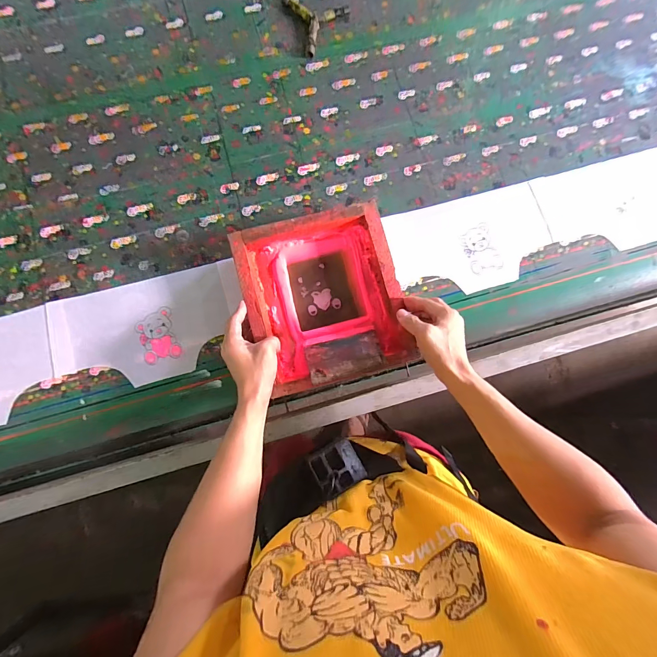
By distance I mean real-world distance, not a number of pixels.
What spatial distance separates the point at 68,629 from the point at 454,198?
202.5 centimetres

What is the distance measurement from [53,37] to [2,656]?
1905 mm

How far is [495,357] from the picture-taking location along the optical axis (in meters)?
0.58

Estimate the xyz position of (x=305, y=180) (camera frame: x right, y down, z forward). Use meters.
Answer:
(-0.041, -0.266, 0.615)

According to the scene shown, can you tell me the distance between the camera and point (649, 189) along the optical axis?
622 mm

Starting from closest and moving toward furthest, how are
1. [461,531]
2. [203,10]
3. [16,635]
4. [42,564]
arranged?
[461,531]
[203,10]
[16,635]
[42,564]

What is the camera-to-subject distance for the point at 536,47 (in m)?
0.65

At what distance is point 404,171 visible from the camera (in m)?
0.62

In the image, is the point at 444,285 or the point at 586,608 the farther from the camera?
the point at 444,285

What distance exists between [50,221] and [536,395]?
175.4 centimetres

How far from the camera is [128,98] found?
62.3cm

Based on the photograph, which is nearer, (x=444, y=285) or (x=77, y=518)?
(x=444, y=285)

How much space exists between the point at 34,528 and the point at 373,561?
1845 millimetres

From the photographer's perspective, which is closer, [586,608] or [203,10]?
[586,608]

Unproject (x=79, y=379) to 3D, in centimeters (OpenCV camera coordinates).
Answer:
(-40.4, 8.3, 55.4)

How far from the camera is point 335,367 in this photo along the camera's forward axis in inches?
19.55

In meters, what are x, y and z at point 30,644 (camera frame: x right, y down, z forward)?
(-1.111, 1.177, 1.269)

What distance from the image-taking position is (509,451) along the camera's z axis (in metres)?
0.41

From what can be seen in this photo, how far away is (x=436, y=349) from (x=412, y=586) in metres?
0.26

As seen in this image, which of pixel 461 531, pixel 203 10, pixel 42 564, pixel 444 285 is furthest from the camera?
pixel 42 564

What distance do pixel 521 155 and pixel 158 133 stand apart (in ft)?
2.18

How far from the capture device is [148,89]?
62.7 centimetres

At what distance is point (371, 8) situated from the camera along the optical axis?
0.66 metres
